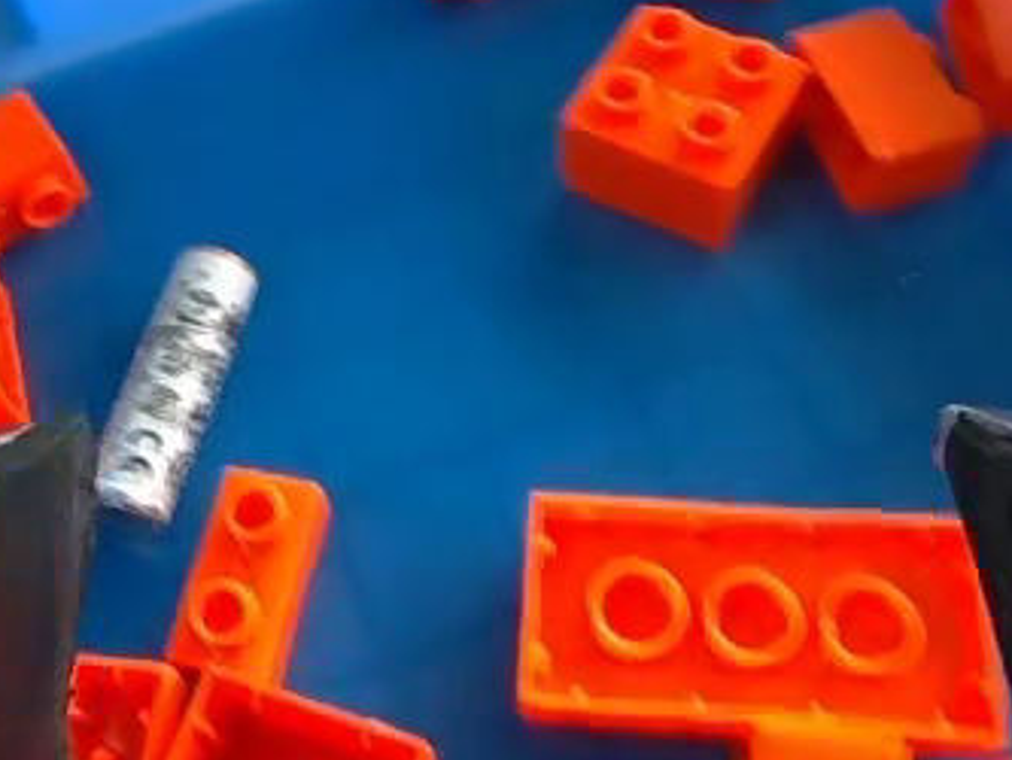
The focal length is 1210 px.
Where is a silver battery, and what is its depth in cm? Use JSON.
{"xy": [168, 399], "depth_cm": 18.1}
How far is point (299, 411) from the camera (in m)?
0.19
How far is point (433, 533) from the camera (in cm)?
17.7
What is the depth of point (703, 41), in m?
0.20
